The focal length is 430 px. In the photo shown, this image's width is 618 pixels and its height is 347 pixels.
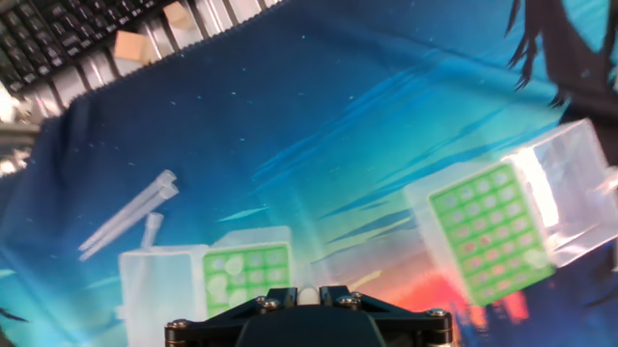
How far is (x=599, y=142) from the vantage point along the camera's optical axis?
562 millimetres

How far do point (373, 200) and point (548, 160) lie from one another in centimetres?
23.1

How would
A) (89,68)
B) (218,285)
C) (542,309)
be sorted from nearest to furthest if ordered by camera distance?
(218,285)
(89,68)
(542,309)

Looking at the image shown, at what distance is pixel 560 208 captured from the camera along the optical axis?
1.865ft

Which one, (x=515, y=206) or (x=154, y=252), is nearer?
(x=515, y=206)

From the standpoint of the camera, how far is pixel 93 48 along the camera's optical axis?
52.2 cm

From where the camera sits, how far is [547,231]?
57.0cm

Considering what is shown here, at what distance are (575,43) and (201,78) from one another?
47.4 cm

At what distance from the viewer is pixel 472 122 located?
1.828 feet

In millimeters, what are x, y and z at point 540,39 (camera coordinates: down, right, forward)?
(-177, 286, 551)

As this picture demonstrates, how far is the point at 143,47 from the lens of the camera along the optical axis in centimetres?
52.0

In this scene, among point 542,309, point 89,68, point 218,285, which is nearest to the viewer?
point 218,285

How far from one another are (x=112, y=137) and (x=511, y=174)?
1.520ft

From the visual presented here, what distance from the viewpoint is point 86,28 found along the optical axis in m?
0.52

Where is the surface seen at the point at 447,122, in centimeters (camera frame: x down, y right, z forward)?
(-7.3, 17.2, 55.7)

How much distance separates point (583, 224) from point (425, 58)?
27.9cm

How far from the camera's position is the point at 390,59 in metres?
0.55

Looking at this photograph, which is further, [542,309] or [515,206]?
[542,309]

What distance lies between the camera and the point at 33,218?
0.55m

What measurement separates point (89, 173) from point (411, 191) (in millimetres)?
409

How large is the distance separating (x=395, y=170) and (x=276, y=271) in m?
0.22

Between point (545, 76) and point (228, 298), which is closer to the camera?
point (228, 298)

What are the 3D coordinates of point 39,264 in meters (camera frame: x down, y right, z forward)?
(0.107, -0.346, 0.553)
